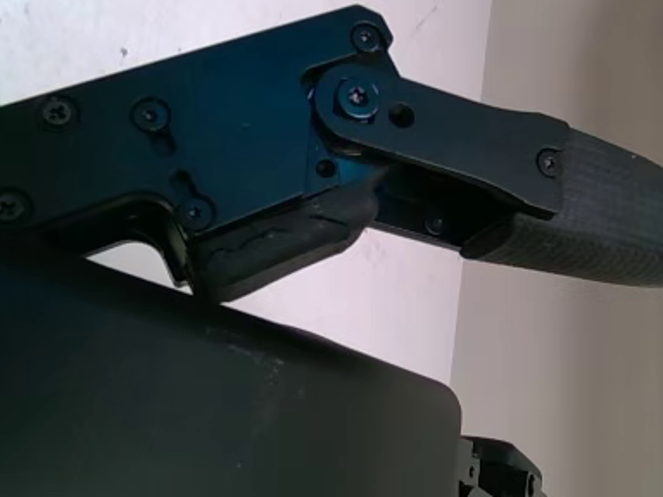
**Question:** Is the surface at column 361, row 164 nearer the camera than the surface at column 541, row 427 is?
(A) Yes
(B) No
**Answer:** (A)

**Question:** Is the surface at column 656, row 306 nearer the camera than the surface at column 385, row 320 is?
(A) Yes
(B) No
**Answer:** (B)

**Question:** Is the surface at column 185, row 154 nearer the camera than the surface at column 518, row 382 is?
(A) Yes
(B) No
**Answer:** (A)

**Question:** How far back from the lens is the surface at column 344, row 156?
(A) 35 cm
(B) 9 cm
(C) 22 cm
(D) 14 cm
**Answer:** (B)

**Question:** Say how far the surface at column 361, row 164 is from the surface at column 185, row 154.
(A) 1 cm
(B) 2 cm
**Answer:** (B)

